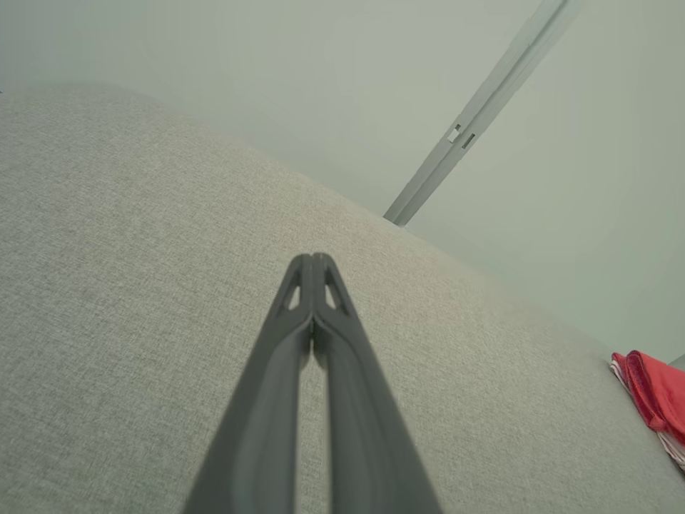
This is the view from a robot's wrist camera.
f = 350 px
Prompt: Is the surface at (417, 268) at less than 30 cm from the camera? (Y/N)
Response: N

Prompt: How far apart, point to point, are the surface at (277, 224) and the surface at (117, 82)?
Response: approx. 64.8 cm

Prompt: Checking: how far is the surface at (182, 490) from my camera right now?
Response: approx. 15.7 cm

